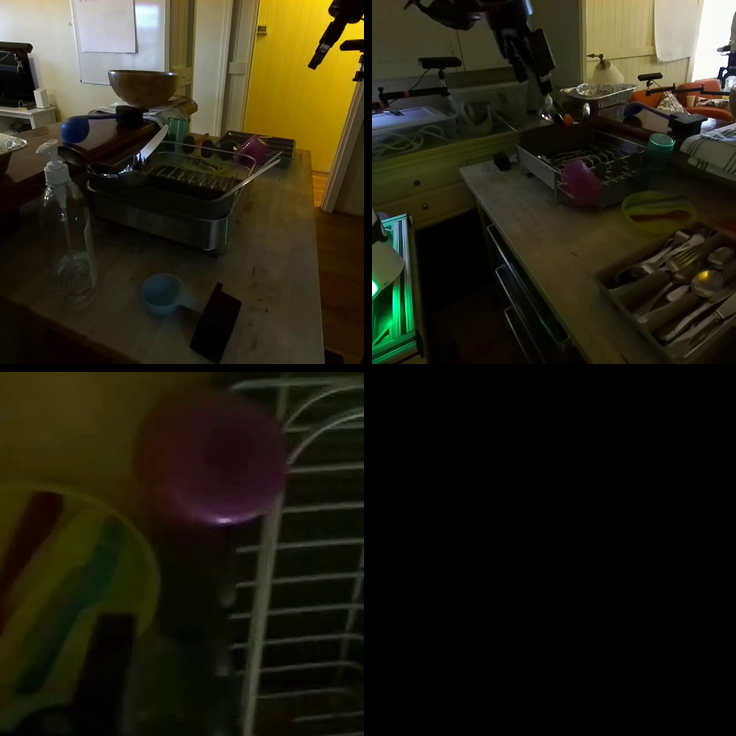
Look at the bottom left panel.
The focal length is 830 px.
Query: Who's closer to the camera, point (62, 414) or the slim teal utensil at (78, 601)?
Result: point (62, 414)
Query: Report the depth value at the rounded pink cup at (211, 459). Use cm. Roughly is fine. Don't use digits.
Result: thirty-nine centimetres
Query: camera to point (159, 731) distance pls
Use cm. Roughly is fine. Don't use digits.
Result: sixty-seven centimetres
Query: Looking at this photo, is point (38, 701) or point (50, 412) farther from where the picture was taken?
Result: point (38, 701)
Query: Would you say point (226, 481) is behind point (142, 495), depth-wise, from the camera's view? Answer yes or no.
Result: no
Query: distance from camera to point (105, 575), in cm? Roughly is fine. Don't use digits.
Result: fifty-nine centimetres
